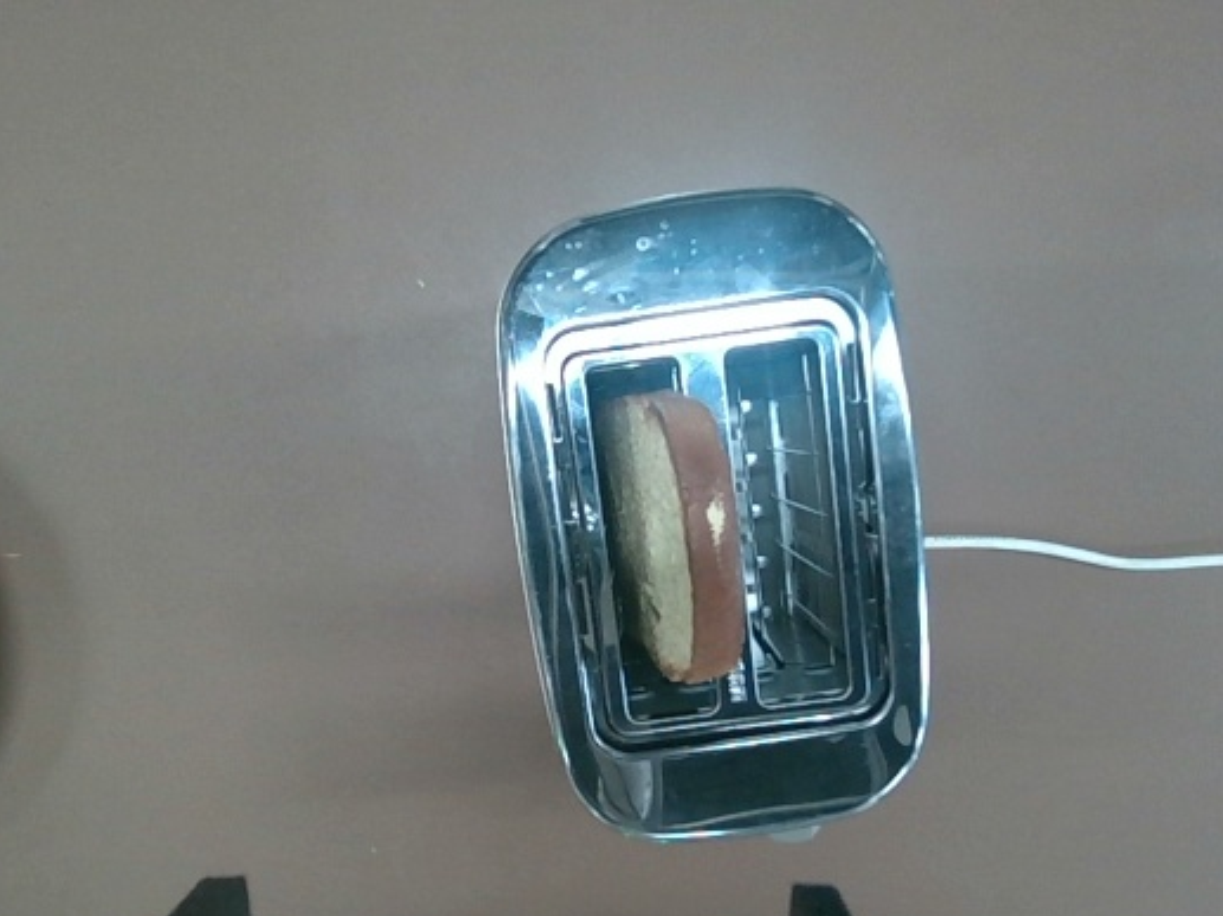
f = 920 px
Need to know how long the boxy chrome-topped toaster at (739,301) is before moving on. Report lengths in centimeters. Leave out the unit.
24.7

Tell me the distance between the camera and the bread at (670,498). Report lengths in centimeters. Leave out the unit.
30.9

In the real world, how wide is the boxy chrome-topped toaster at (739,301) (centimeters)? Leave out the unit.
15.3

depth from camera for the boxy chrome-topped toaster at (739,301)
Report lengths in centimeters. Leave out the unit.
33.6

